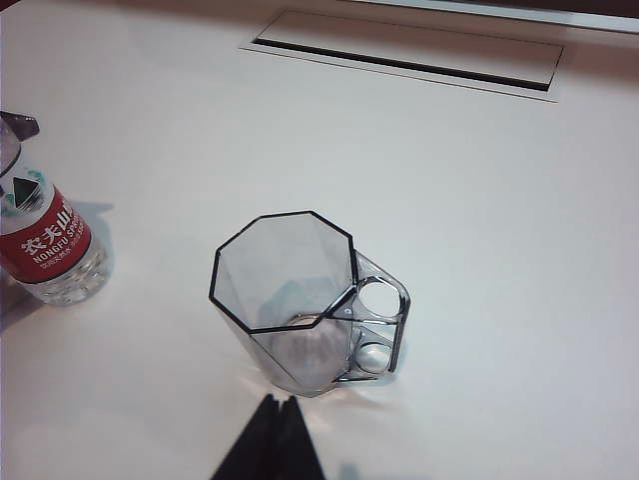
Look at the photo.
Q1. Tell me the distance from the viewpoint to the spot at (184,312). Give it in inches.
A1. 13.8 in.

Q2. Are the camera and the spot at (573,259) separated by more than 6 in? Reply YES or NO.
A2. YES.

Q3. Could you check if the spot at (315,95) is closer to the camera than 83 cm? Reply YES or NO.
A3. YES.

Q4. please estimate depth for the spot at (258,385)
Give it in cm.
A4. 30.6 cm.

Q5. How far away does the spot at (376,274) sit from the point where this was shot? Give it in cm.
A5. 24.0 cm.

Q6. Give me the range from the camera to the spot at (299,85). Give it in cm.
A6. 53.4 cm.

